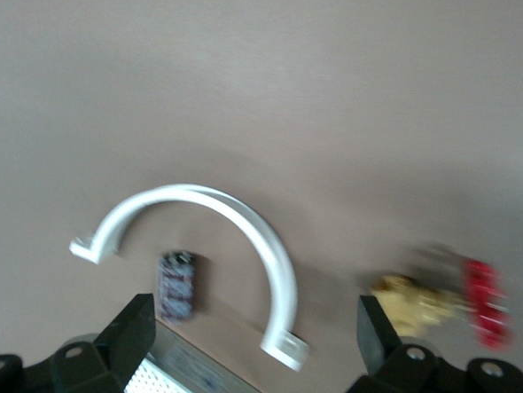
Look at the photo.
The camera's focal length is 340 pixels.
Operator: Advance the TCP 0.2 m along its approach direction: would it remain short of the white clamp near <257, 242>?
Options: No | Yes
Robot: No
